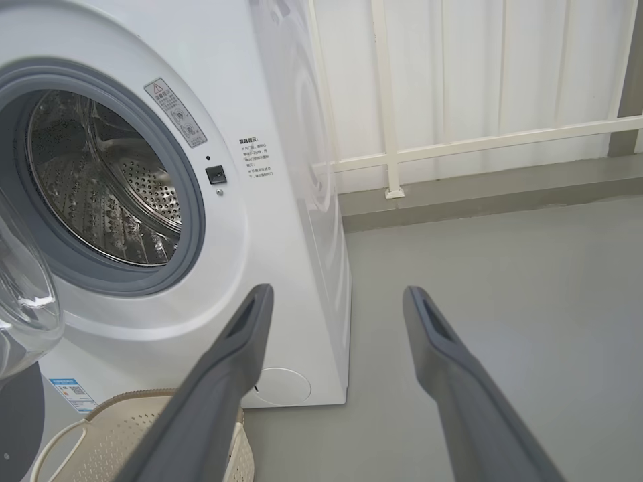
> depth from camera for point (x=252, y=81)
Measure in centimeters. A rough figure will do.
33 cm
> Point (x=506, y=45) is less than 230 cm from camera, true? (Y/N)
Y
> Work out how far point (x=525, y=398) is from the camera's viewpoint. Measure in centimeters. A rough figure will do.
54 cm
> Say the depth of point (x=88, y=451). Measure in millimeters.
507 mm
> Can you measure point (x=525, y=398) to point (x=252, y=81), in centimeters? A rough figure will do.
63 cm
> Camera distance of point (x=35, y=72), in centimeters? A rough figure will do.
36 cm
